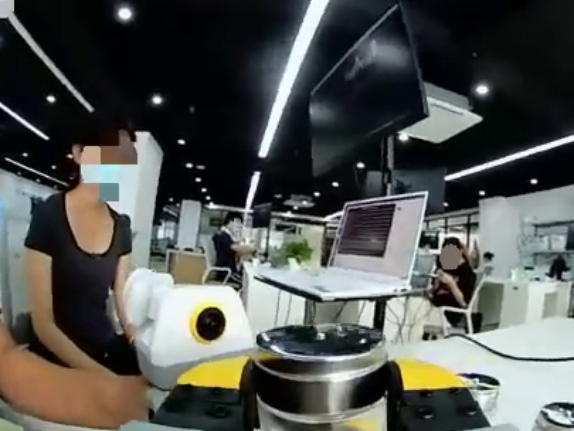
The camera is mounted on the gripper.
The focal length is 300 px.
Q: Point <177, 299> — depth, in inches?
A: 6.5 in
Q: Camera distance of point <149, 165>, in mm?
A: 4760 mm
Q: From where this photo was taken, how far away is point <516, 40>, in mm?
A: 1820 mm
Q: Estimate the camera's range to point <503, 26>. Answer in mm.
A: 1739 mm
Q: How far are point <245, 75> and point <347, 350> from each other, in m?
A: 3.745 m
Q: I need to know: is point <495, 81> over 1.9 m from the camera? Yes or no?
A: Yes
